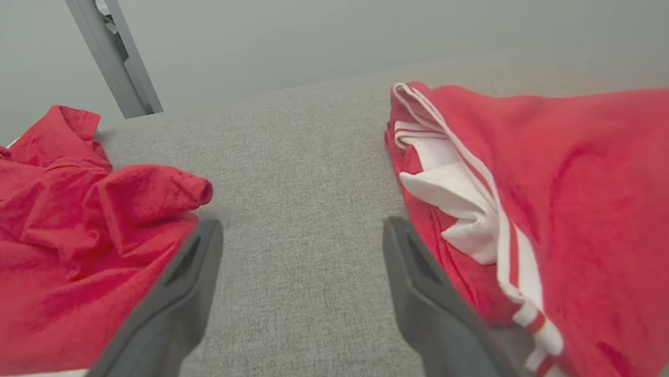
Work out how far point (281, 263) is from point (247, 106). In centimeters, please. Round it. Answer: 21 cm
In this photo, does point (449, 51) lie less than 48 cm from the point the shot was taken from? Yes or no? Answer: no
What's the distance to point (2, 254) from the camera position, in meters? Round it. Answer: 0.20 m
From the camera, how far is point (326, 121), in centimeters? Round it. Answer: 31 cm
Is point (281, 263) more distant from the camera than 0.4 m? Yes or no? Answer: no
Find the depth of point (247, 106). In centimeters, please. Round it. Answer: 37 cm
